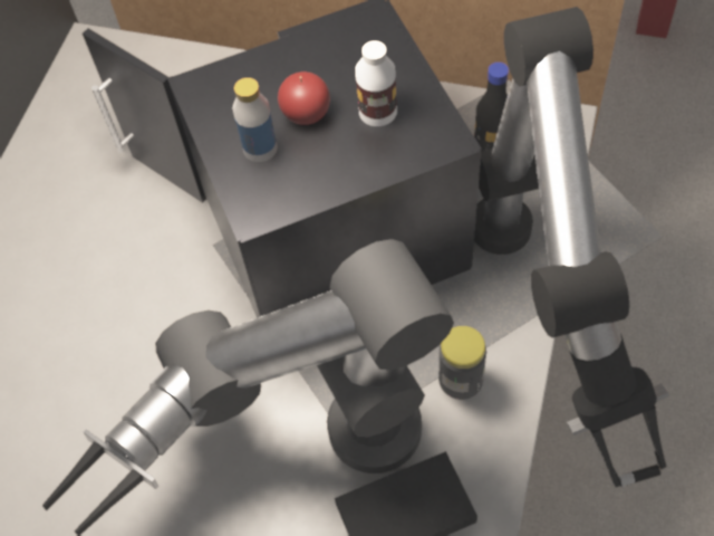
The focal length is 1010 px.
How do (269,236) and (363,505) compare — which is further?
(363,505)

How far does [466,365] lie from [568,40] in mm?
480

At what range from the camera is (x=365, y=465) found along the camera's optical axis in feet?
4.688

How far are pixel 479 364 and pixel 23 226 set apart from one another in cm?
82.5

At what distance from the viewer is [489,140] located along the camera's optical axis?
5.353 feet

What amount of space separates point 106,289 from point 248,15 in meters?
0.712

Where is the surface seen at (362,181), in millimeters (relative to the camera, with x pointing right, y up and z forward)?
(7, 115, 1341)

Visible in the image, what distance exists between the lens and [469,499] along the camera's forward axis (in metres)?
1.397

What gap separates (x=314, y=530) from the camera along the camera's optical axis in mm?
1420

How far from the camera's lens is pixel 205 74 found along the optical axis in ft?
4.773

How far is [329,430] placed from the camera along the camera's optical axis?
4.780ft

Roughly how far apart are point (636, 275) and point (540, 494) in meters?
0.629

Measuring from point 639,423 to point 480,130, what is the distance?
1.017m

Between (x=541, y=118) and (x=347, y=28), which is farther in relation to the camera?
(x=347, y=28)

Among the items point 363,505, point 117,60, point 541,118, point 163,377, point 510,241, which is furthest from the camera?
point 510,241

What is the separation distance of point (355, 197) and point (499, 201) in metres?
0.304

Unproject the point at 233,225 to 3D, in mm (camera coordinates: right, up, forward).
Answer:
(-161, 56, 1317)

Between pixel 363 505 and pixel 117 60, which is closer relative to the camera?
pixel 363 505

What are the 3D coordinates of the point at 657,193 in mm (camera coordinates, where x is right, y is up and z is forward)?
(791, 195, 2647)

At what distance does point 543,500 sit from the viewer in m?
2.246

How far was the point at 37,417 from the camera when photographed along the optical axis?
60.42 inches

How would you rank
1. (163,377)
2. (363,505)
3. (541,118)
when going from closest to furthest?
1. (541,118)
2. (163,377)
3. (363,505)

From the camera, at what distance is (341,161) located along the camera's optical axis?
4.463 feet
